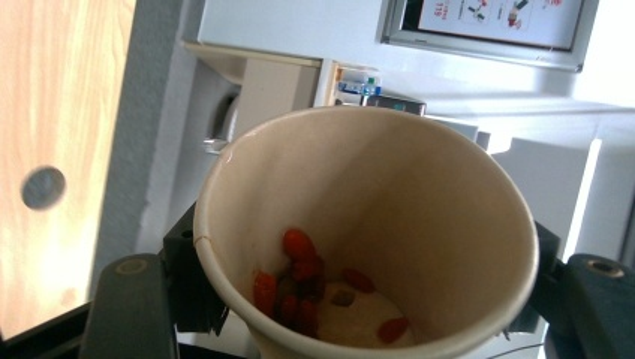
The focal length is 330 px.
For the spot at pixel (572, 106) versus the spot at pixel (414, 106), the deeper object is the spot at pixel (414, 106).
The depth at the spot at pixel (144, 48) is 129 centimetres.
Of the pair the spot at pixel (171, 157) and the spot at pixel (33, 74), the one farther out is the spot at pixel (171, 157).
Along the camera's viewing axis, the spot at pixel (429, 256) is 11 centimetres out.
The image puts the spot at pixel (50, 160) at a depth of 36 centimetres.
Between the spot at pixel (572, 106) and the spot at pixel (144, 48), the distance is 182 centimetres.
